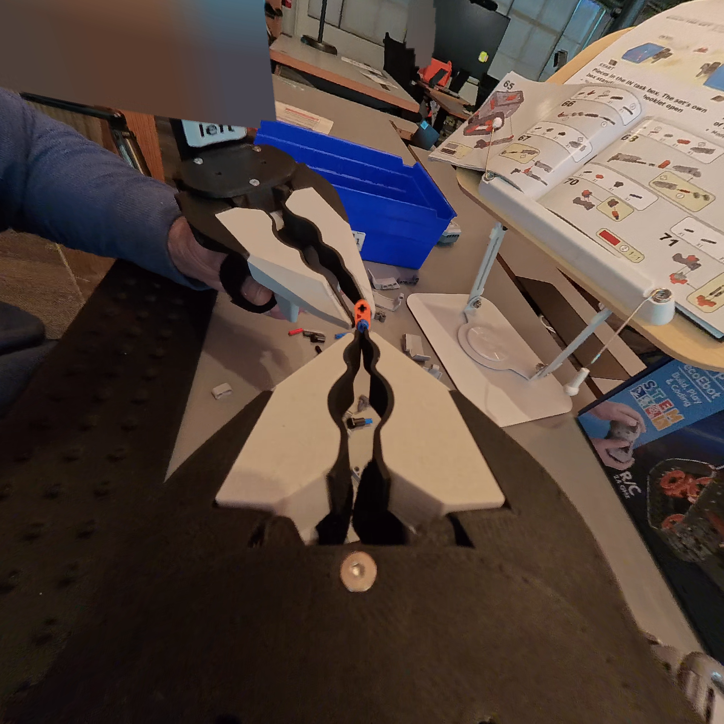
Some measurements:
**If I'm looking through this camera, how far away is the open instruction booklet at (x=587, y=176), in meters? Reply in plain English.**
From where the picture was taken, the open instruction booklet at (x=587, y=176) is about 0.275 m away.

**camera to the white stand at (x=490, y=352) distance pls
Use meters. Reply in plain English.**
The white stand at (x=490, y=352) has a depth from the camera of 0.402 m.

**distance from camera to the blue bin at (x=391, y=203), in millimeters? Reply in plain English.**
The depth of the blue bin at (x=391, y=203) is 407 mm.

